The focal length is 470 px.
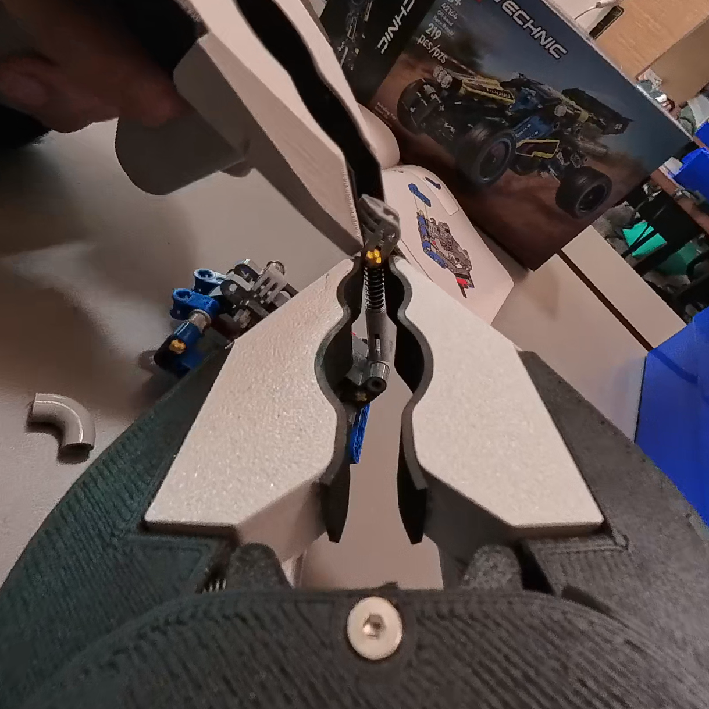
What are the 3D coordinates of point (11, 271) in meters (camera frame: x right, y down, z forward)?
(-0.112, -0.029, 0.156)

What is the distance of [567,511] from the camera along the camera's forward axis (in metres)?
0.067

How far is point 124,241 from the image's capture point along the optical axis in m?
0.186

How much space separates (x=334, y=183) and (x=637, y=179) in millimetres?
288

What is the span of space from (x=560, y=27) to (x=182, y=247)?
27.3 centimetres

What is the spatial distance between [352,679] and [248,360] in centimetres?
5.7

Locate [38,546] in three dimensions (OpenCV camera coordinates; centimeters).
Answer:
(-4.1, 2.4, 6.6)

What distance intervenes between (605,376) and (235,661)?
36.6 centimetres

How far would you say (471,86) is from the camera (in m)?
0.311

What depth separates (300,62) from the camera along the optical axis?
135 millimetres

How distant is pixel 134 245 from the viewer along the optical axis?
0.187m

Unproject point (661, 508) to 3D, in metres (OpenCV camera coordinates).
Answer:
(0.043, 0.021, 0.067)

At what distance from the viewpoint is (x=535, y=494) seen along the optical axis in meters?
0.069

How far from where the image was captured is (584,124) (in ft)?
0.982

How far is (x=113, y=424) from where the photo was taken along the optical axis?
0.492 ft

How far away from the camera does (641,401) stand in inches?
14.12
